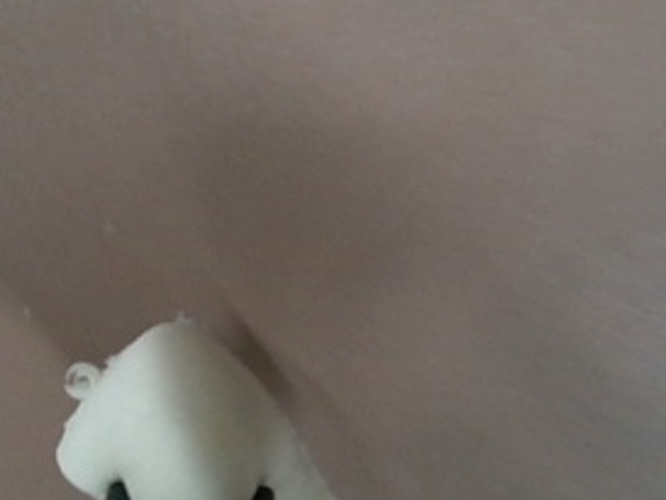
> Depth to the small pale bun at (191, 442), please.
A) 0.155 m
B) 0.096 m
A
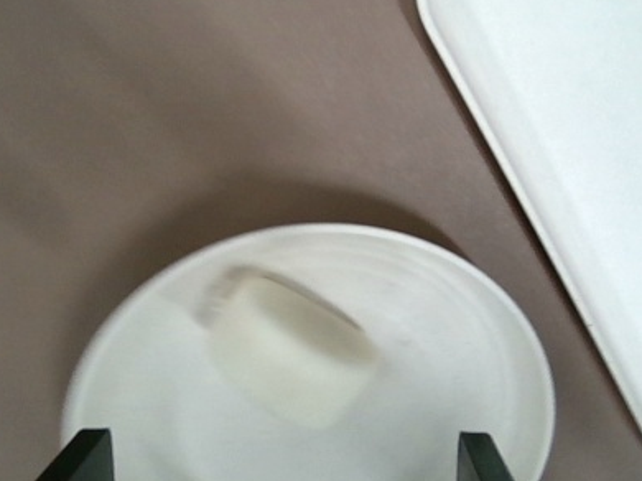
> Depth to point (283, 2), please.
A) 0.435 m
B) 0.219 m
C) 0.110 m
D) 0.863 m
B
